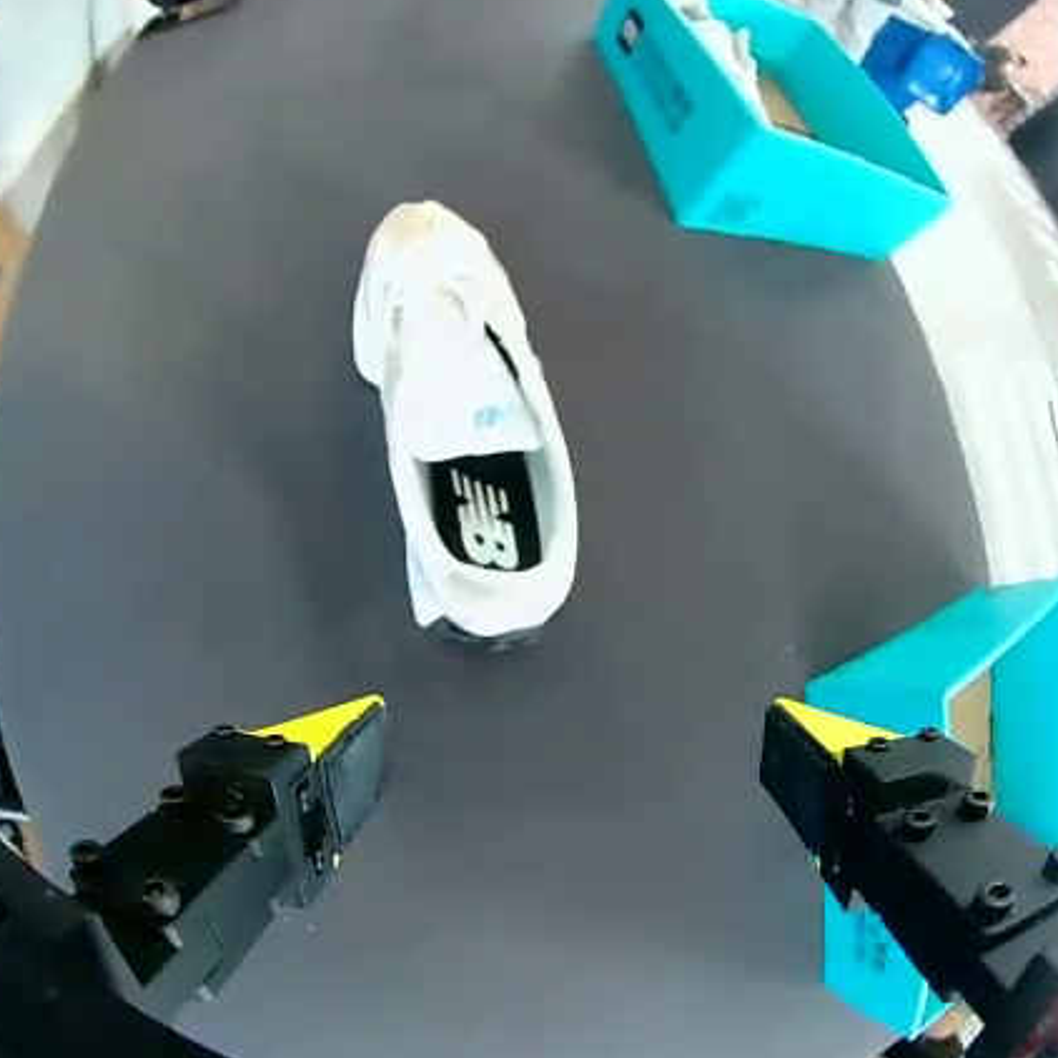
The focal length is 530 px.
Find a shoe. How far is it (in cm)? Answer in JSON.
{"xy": [465, 439], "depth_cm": 24.0}
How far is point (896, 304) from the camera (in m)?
0.513
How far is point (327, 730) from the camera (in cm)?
9.4
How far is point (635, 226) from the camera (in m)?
0.413
